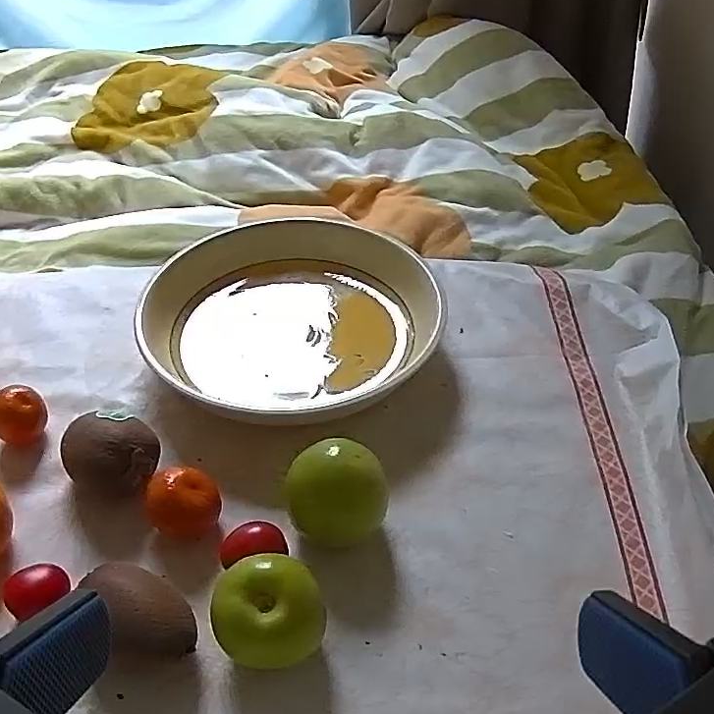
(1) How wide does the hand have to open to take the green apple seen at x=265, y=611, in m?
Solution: 0.051
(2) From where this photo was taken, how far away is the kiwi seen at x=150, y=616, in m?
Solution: 0.323
